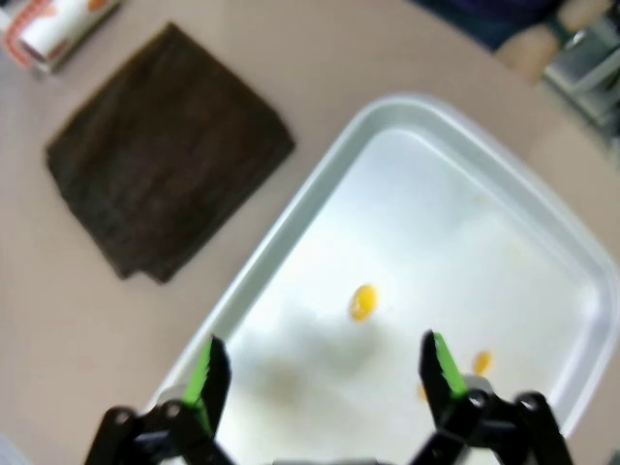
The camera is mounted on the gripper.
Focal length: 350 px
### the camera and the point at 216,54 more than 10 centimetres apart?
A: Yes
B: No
A

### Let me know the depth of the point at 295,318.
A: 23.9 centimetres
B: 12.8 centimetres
A

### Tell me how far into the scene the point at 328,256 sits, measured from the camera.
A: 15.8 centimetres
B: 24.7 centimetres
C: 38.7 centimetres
B

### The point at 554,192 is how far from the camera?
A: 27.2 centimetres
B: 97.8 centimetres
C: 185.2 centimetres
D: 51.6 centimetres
A

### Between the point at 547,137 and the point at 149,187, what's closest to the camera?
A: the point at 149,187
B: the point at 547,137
A

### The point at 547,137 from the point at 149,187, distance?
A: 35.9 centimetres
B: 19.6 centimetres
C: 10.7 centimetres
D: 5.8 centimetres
A

